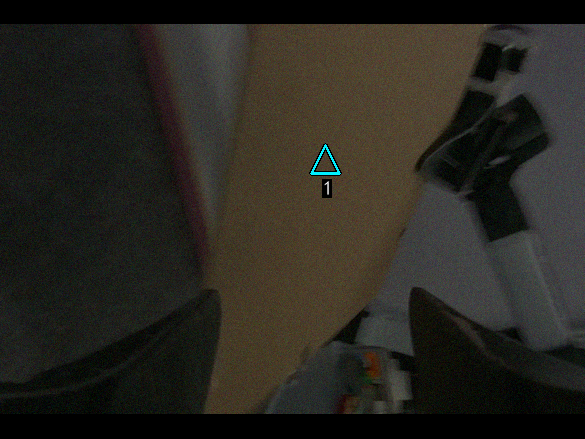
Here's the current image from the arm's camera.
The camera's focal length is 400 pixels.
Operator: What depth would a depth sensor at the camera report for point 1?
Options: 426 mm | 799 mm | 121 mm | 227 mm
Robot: 227 mm
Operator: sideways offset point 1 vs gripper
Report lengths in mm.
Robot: right by 7 mm
